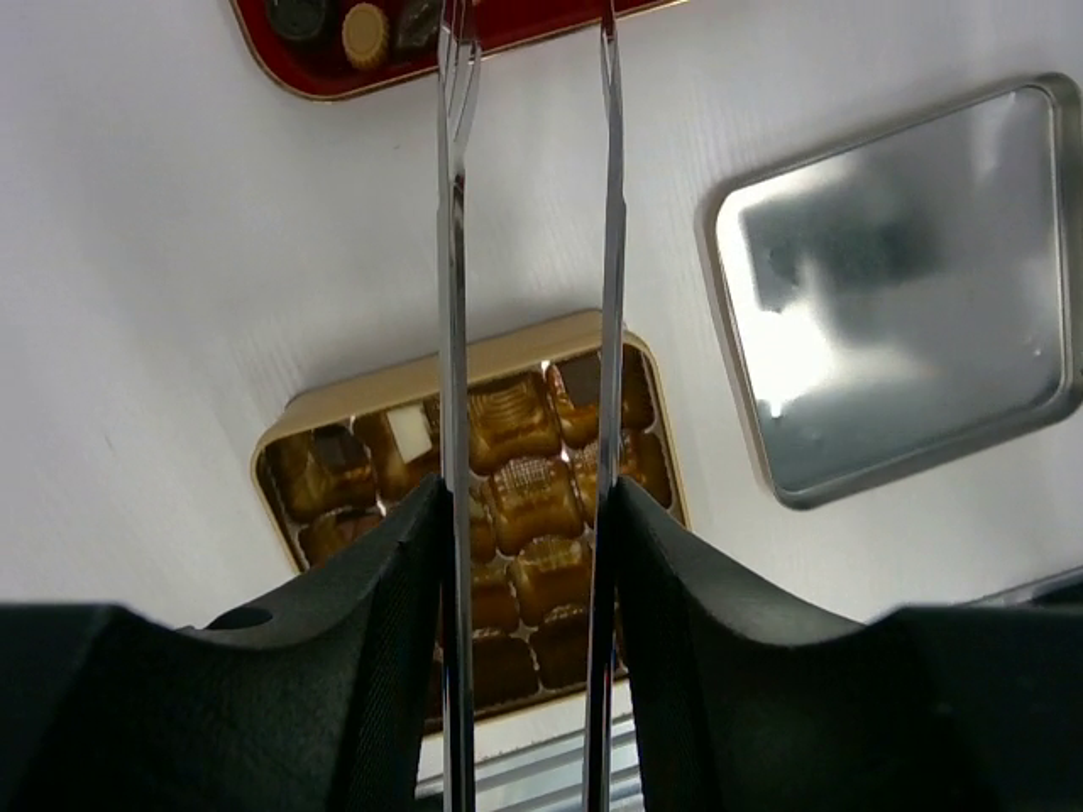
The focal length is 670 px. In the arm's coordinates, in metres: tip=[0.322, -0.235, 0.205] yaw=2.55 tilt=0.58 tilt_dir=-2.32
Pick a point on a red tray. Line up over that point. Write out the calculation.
Red tray: at (322, 75)
Going straight down, the gripper lands at: (494, 339)
Offset right in the image ~ -0.070 m
Offset up in the image ~ 0.113 m
Image right, in the arm's axes = (cos(yaw), sin(yaw)) = (cos(2.55), sin(2.55)) = (-0.830, 0.558)
Image up, in the arm's axes = (-sin(yaw), cos(yaw)) = (-0.558, -0.830)
Move = offset right * image right + offset up * image up = -0.070 * (-0.830, 0.558) + 0.113 * (-0.558, -0.830) = (-0.005, -0.133) m
Target = tip + move = (0.322, -0.235) + (-0.005, -0.133) = (0.317, -0.368) m
Distance to move = sqrt((-0.005)**2 + (-0.133)**2) = 0.133 m
Lined up already (within 0.02 m)? 0.133 >= 0.02, so no
